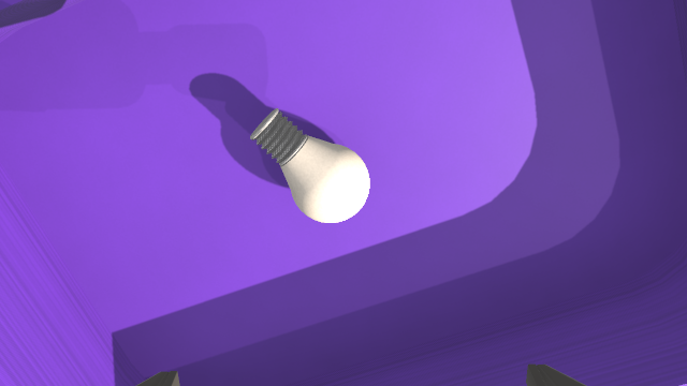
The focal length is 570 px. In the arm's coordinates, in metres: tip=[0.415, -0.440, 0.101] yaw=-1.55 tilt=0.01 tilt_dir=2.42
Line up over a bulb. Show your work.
Bulb: at (316, 169)
Spot straight below the gripper: (349, 209)
Gap right in the picture ~ -0.011 m
Gap up in the picture ~ 0.013 m
Picture right, in the arm's axes = (cos(yaw), sin(yaw)) = (cos(-1.55), sin(-1.55)) = (0.021, -1.000)
Picture up, in the arm's axes = (-sin(yaw), cos(yaw)) = (1.000, 0.021)
Move = gap right * picture right + gap up * picture up = -0.011 * (0.021, -1.000) + 0.013 * (1.000, 0.021) = (0.013, 0.011) m
Goal = tip + move = (0.415, -0.440) + (0.013, 0.011) = (0.428, -0.429) m
Length of the move = sqrt(0.013**2 + 0.011**2) = 0.017 m
Lined up before moving (within 0.02 m)? 0.017 < 0.02, so yes
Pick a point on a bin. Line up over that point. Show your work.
Bin: at (447, 239)
Spot straight below the gripper: (349, 209)
Gap right in the picture ~ 0.037 m
Gap up in the picture ~ -0.025 m
Picture right, in the arm's axes = (cos(yaw), sin(yaw)) = (cos(-1.55), sin(-1.55)) = (0.021, -1.000)
Picture up, in the arm's axes = (-sin(yaw), cos(yaw)) = (1.000, 0.021)
Move = gap right * picture right + gap up * picture up = 0.037 * (0.021, -1.000) + (-0.025) * (1.000, 0.021) = (-0.024, -0.038) m
Goal = tip + move = (0.415, -0.440) + (-0.024, -0.038) = (0.391, -0.478) m
Length of the move = sqrt((-0.024)**2 + (-0.038)**2) = 0.045 m
Lined up before moving (within 0.02 m)? 0.045 >= 0.02, so no
